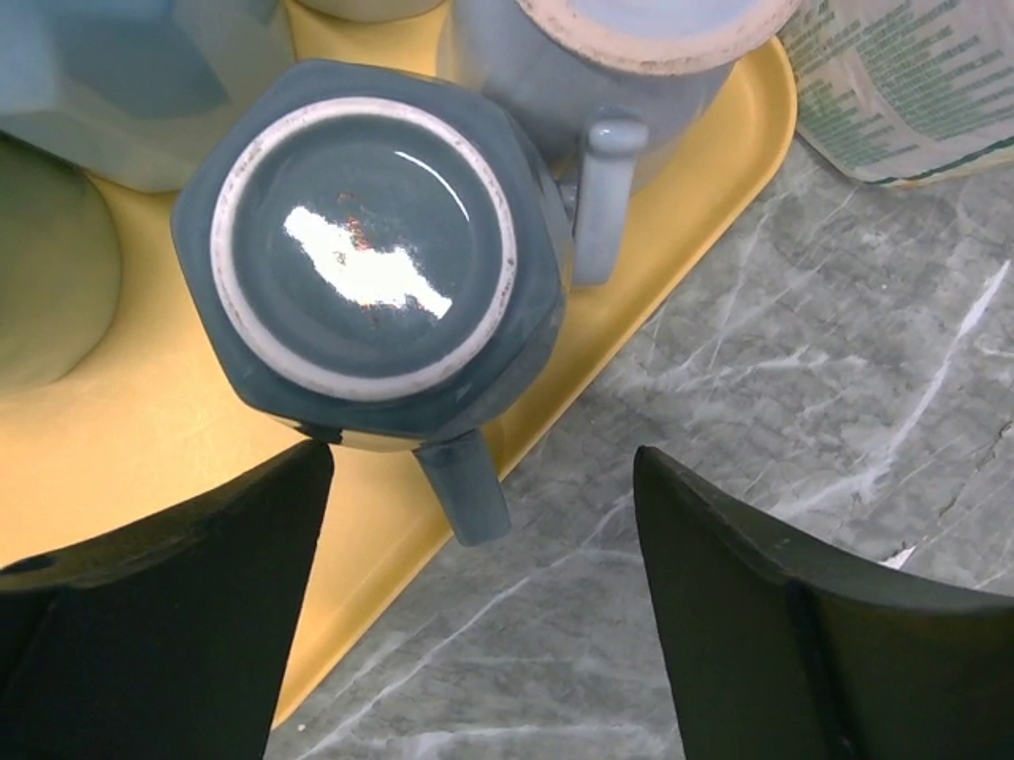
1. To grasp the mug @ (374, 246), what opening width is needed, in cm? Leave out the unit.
6.4
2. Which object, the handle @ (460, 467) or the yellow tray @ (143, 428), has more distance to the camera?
yellow tray
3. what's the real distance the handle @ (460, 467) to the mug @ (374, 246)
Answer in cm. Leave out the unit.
6.0
